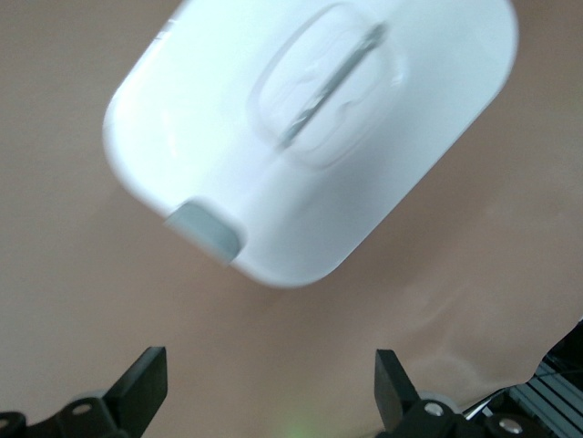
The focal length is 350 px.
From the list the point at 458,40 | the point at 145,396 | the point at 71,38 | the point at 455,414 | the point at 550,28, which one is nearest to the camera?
the point at 455,414

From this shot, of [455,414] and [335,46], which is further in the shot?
[335,46]

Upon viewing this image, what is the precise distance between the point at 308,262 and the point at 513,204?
387 millimetres

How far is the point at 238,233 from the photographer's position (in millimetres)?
311

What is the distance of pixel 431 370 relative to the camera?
61.9 centimetres

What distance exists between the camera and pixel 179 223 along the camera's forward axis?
296 mm

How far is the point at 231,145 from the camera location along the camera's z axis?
0.290 m

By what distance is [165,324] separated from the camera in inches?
19.02

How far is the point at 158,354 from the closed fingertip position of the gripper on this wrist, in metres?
0.051

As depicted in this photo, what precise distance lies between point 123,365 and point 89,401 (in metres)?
0.444

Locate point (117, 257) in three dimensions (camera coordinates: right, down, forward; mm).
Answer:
(-223, 44, 443)

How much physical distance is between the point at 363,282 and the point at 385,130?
275 millimetres

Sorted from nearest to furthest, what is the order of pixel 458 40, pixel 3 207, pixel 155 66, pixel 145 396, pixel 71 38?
pixel 145 396 → pixel 155 66 → pixel 458 40 → pixel 71 38 → pixel 3 207

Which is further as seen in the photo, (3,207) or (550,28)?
(550,28)

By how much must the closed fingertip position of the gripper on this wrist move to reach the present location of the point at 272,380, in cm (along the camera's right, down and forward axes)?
(-2.3, 18.3, 38.5)

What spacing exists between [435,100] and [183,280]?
366 millimetres

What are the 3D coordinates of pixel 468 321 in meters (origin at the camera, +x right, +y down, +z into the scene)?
(0.297, 0.168, 0.597)

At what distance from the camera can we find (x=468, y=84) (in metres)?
0.318

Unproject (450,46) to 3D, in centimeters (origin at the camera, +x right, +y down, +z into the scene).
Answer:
(13.6, -15.4, 30.6)

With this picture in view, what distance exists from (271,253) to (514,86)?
1.372 feet

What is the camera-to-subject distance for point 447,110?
1.059 feet

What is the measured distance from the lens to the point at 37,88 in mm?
373

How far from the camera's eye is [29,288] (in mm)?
433

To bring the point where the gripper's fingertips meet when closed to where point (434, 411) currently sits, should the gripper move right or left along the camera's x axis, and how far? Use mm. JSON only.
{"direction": "right", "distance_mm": 51}

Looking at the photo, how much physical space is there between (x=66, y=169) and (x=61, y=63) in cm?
11.3

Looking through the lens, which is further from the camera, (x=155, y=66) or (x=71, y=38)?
(x=71, y=38)

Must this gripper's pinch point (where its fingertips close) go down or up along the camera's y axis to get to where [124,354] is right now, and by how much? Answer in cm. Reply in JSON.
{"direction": "down", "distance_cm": 11.9}
